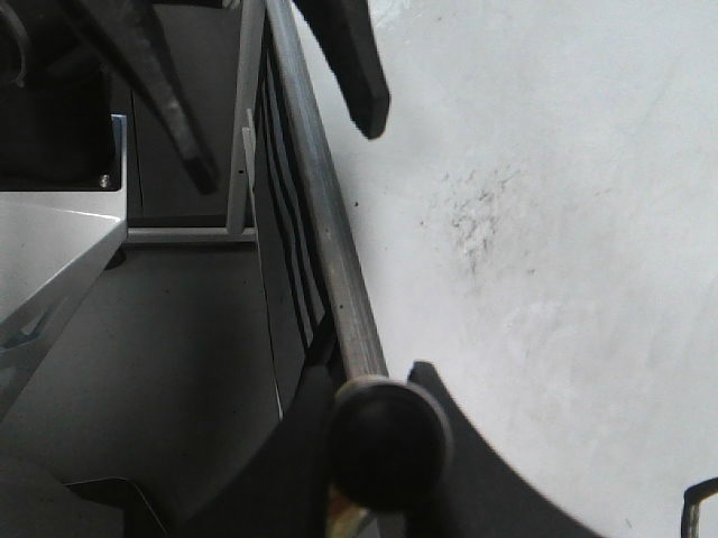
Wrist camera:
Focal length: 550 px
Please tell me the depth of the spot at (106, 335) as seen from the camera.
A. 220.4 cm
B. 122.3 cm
B
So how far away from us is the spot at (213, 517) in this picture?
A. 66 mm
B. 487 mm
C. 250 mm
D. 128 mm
A
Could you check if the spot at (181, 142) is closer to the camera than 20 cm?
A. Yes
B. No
A
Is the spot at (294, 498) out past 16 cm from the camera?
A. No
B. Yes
A
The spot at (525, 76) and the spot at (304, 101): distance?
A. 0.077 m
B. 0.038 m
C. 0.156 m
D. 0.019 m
C
